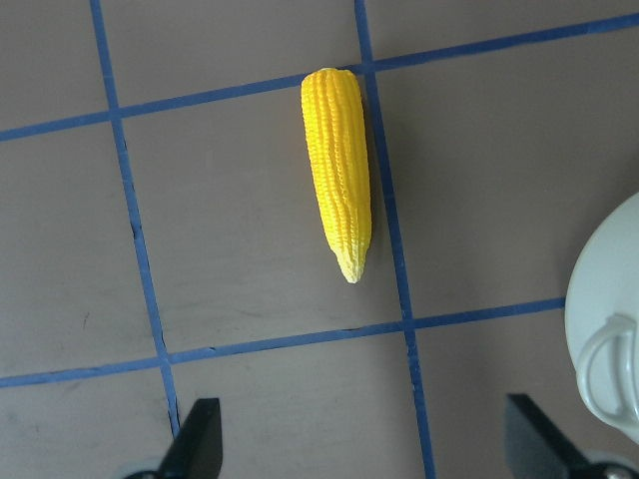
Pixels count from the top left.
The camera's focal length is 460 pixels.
> Guess how far the corn is from the lens.
A. 22.6 cm B. 37.6 cm C. 13.6 cm
B. 37.6 cm
> What would a ruler say the corn is, lengthwise?
A. 8.9 cm B. 18.2 cm
B. 18.2 cm
> open gripper how much for the corn?
A. 2.1 cm B. 4.6 cm C. 3.1 cm
B. 4.6 cm
